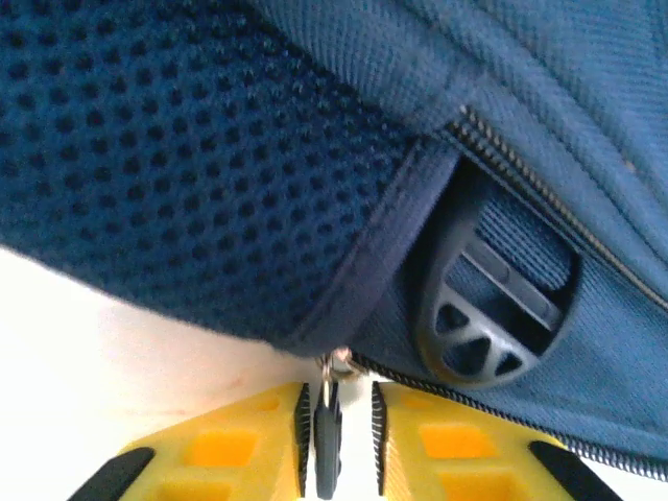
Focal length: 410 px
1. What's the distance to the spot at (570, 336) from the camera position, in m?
0.074 m.
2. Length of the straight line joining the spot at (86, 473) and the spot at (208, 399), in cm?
~2.9 cm
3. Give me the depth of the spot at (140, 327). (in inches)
It's roughly 3.3 in from the lens.
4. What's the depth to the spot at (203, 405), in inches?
Approximately 3.5 in.
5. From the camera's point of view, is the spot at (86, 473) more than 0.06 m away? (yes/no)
yes
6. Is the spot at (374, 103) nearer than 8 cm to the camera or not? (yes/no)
yes
